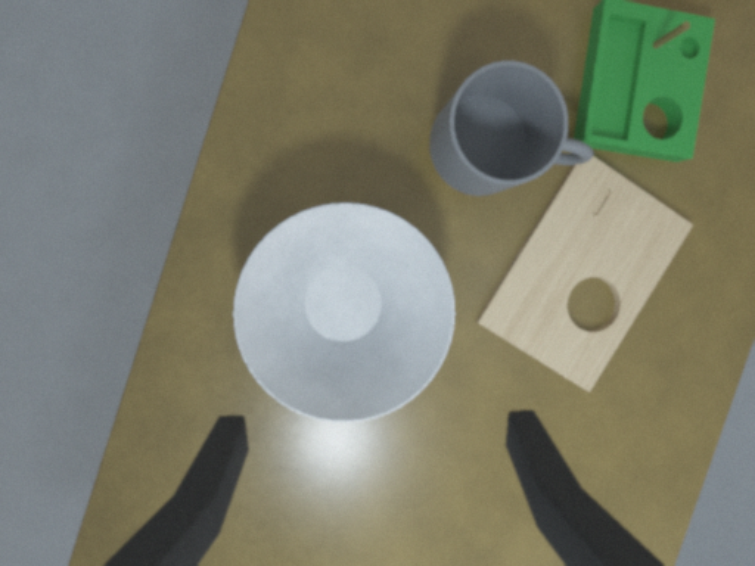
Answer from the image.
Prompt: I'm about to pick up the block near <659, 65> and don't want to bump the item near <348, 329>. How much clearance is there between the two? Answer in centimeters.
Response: About 18.3 cm

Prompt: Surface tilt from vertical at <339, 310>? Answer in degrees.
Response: About 90°

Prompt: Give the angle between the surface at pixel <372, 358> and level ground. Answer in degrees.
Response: About 60°

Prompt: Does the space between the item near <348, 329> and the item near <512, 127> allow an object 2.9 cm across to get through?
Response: Yes

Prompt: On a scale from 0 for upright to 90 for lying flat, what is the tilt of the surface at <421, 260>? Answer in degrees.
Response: About 29°

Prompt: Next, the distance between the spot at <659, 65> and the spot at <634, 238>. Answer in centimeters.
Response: About 15.1 cm

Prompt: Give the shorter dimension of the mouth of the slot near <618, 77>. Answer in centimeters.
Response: About 3.4 cm

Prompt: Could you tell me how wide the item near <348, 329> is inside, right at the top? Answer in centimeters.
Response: About 15.9 cm

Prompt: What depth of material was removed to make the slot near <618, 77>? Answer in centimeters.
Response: About 0.9 cm

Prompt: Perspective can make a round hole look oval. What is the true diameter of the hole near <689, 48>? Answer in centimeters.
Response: About 1.8 cm

